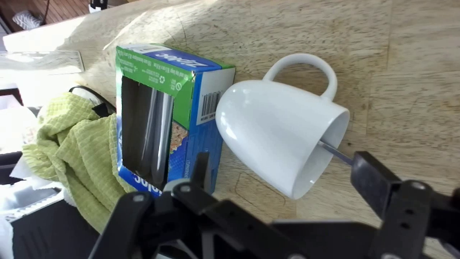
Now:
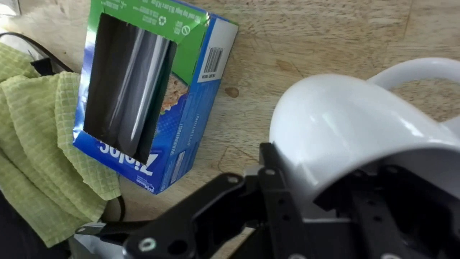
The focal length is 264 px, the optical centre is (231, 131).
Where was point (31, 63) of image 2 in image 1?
[92, 108]
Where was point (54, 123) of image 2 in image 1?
[110, 155]
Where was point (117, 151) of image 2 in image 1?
[146, 182]
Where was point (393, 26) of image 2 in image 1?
[374, 56]
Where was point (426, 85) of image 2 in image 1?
[419, 113]
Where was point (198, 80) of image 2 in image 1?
[197, 123]
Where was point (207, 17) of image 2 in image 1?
[192, 75]
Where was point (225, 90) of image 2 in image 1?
hidden
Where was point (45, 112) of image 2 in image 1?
[103, 146]
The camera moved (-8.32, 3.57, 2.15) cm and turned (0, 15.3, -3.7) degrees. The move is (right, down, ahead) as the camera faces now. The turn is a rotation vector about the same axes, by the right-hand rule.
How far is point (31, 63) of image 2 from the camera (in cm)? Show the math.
Match in image 1: (92, 108)
Lens distortion: small
Without the rotation = (92, 108) rotated by (0, -15.3, 3.7) degrees = (-13, 90)
Shift in x = -13 − 31 = -44 px
Pixels from centre = -13 − 231 = -244 px
Depth = (focal length × move right − pixels from centre × move ahead) ÷ shift = (264 × (-8.32) − (-244) × 2.15) ÷ (-44) = (-2196.48 − (-524.6)) ÷ (-44) = -1671.88 ÷ (-44) = 38.0 cm
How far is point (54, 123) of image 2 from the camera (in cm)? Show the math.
Match in image 1: (110, 155)
Lens distortion: small
Without the rotation = (110, 155) rotated by (0, -15.3, 3.7) degrees = (8, 148)
Shift in x = 8 − 54 = -46 px
Pixels from centre = 8 − 231 = -223 px
Depth = (focal length × move right − pixels from centre × move ahead) ÷ shift = (264 × (-8.32) − (-223) × 2.15) ÷ (-46) = (-2196.48 − (-479.45)) ÷ (-46) = -1717.03 ÷ (-46) = 37.3 cm
